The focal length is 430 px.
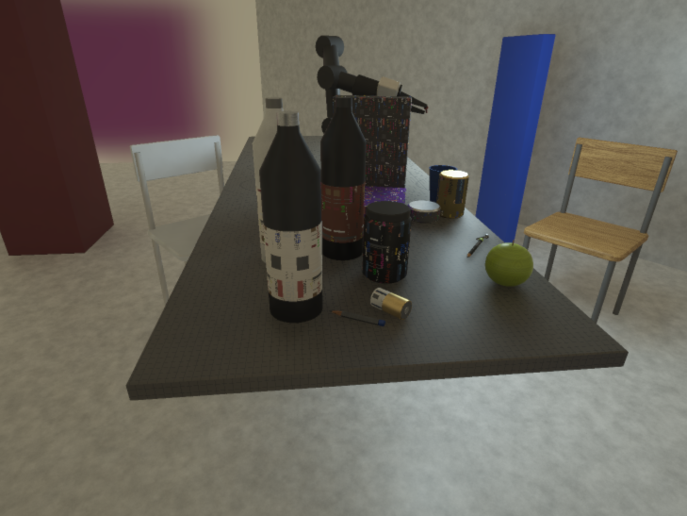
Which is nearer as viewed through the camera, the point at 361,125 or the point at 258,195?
the point at 258,195

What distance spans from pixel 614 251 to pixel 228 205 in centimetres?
163.8

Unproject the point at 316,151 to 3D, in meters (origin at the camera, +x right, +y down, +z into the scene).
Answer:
(-0.119, -0.465, 1.870)

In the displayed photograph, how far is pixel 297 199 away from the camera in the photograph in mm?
590

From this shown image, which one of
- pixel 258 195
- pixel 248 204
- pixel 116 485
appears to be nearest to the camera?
pixel 258 195

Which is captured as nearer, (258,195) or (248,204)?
(258,195)

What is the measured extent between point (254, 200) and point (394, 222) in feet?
2.013

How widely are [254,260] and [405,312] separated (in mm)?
353

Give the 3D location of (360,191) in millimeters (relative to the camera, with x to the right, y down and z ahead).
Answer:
(33, -129, 837)

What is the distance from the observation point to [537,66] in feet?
7.346

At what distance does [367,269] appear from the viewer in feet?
2.613

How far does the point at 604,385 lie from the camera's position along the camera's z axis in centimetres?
176.0

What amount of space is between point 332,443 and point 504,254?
1026 millimetres

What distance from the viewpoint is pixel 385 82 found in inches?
46.76

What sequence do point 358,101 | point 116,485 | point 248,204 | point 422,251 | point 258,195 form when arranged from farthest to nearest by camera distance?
point 116,485
point 248,204
point 358,101
point 422,251
point 258,195

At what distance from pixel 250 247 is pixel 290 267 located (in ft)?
1.087

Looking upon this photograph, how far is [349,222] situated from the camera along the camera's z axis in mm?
848

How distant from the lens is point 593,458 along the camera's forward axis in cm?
143.5

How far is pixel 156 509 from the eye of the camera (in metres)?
1.256

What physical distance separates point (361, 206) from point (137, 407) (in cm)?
131.0

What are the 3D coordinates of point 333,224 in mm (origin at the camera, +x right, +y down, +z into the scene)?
(-21, -66, 853)

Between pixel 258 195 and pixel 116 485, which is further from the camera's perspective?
pixel 116 485

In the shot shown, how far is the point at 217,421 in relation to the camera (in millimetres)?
1565
